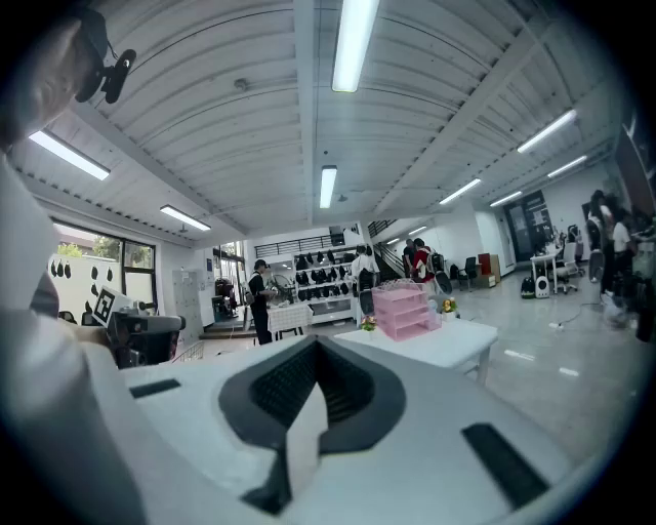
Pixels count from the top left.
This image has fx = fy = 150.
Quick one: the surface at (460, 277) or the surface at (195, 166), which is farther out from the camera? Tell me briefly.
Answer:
The surface at (460, 277) is the farther one.
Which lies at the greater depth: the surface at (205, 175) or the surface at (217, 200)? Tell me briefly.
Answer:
The surface at (217, 200).
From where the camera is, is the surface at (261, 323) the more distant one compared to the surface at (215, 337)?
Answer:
No
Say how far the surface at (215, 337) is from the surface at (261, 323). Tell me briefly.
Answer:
Approximately 2.25 meters.
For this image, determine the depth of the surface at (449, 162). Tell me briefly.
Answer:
The camera is 2.17 meters from the surface at (449, 162).
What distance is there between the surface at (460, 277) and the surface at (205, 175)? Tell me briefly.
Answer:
I get 7.00 meters.
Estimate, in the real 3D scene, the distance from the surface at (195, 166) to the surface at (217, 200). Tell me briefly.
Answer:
I get 0.96 meters.
